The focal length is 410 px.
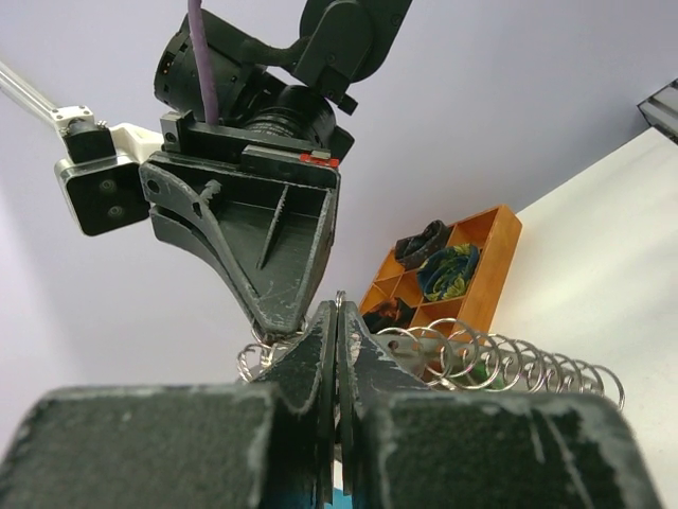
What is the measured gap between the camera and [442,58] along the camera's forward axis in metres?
0.600

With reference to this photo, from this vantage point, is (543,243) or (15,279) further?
(15,279)

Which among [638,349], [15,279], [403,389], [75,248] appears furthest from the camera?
[75,248]

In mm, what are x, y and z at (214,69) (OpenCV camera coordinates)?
(-82, -116, 258)

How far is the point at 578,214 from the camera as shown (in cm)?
53.1

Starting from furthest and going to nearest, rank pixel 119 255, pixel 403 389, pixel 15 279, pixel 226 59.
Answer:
pixel 119 255 → pixel 15 279 → pixel 226 59 → pixel 403 389

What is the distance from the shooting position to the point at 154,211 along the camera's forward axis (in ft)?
0.725

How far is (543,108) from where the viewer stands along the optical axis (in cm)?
61.3

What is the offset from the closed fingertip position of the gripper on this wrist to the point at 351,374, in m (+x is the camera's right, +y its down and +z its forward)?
(0.004, 0.005, -0.065)

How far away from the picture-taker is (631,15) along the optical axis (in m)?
0.533

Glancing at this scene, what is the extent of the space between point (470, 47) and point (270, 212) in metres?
0.513

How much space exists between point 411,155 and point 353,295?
33.5 cm

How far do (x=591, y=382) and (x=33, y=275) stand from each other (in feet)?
2.380

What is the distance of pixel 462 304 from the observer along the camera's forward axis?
0.503 m

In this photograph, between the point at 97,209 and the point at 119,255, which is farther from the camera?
the point at 119,255

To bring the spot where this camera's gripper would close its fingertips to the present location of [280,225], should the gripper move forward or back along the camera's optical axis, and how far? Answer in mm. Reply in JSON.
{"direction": "forward", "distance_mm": 49}

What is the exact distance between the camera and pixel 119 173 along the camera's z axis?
232mm

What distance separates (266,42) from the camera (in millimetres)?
622

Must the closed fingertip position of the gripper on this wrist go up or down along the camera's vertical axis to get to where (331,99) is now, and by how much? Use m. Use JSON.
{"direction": "up", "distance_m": 0.115}

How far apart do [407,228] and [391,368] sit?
697 mm

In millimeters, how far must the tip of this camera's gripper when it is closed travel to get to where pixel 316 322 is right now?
33

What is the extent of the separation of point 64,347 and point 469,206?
2.199ft

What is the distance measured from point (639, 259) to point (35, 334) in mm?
751

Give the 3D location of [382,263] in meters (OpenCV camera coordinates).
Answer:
(0.074, 0.019, 0.826)

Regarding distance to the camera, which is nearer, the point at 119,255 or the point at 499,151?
the point at 499,151

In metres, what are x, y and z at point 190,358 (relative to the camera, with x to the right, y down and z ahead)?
(-0.269, 0.182, 0.712)

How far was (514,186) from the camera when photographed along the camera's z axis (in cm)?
68.8
